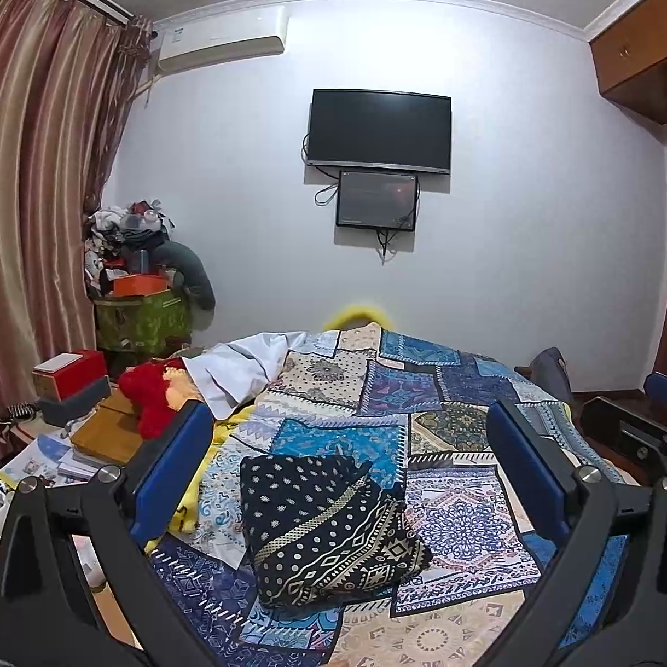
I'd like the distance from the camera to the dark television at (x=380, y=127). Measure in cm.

~156.6 cm

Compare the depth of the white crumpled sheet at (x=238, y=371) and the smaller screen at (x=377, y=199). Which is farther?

The smaller screen

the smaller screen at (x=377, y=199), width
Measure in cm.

~39.4 cm

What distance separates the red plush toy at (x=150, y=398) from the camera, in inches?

~25.0 in

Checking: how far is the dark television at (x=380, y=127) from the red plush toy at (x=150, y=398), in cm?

~159.6 cm

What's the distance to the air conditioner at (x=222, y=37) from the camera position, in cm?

~142.7 cm

